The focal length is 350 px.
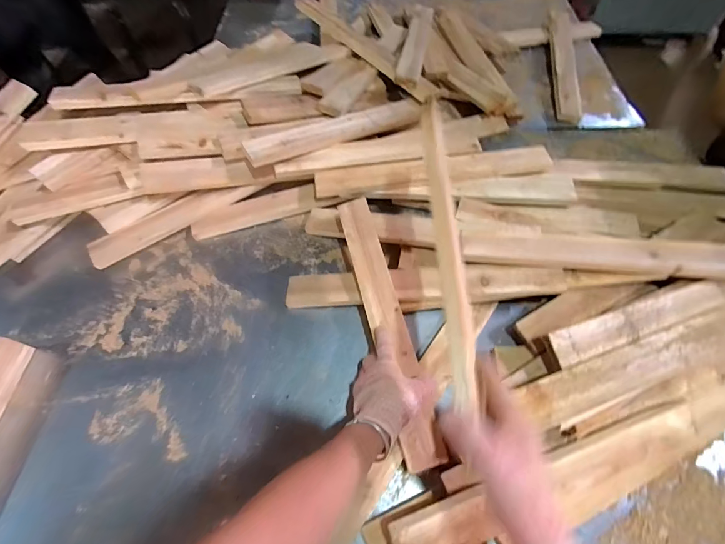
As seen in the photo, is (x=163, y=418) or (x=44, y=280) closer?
(x=163, y=418)

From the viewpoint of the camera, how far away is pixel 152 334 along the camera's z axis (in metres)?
0.648

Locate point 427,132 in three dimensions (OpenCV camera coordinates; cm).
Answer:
(9.2, -19.9, 49.7)

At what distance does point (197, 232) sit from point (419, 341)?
1.691 ft

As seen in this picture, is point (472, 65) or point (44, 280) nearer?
point (44, 280)

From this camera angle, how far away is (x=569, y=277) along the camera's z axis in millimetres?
619

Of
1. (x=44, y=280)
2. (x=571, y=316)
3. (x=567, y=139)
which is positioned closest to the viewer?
(x=571, y=316)

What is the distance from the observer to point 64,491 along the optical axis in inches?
20.39

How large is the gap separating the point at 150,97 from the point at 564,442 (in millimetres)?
967

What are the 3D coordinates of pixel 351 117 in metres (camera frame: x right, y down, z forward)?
(-0.026, -0.360, 0.817)

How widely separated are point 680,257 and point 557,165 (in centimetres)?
35.1

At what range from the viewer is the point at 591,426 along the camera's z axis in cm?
51.4

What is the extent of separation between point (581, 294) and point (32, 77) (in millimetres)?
2832

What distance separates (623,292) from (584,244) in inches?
4.56

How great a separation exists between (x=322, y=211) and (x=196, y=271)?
0.954 ft

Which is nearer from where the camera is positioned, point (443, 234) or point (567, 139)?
point (443, 234)

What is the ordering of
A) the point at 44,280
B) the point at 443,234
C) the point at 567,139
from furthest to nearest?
1. the point at 567,139
2. the point at 44,280
3. the point at 443,234

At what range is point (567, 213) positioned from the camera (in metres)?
0.733

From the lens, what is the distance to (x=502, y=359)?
1.966ft

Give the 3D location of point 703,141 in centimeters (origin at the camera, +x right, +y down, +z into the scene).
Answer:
(129.8, -49.6, 133.0)

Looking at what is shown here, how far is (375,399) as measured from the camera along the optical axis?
0.471 m

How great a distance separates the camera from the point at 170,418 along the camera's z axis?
576 millimetres

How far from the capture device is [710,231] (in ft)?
2.256
